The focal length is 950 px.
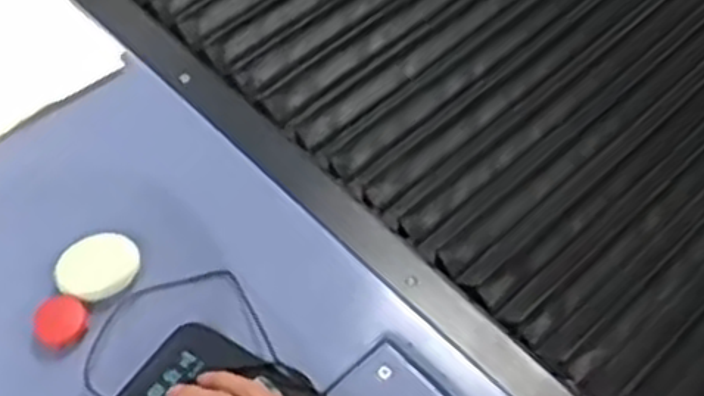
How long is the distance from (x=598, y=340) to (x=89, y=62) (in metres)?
0.49

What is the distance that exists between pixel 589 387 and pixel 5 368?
0.43 meters

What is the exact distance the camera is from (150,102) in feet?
2.71

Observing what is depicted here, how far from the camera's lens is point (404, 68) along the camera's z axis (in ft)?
2.92

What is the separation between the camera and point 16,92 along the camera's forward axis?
2.749 feet

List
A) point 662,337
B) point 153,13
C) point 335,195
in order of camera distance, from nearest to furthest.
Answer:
point 662,337 < point 335,195 < point 153,13

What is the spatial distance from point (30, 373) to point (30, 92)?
0.827ft

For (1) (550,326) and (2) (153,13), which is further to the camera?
(2) (153,13)

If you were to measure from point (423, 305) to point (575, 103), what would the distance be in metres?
0.26

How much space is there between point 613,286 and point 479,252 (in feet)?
0.36

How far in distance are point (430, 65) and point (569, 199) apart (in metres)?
0.20

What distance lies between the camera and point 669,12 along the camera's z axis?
0.94 m

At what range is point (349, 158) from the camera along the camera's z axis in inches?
31.64

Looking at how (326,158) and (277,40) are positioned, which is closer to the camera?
(326,158)

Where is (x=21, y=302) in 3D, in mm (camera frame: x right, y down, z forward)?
(-250, 80, 748)

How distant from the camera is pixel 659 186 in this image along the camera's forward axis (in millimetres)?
789

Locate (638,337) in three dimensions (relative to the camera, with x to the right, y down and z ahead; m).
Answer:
(0.217, 0.106, 0.704)

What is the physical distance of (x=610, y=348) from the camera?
69.7cm

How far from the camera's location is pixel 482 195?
78.9cm

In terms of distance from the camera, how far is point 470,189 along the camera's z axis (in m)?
0.80

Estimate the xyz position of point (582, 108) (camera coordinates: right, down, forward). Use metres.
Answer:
(0.207, -0.081, 0.845)

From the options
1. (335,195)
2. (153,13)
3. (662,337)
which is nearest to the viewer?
(662,337)

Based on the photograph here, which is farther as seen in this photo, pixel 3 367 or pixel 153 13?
pixel 153 13
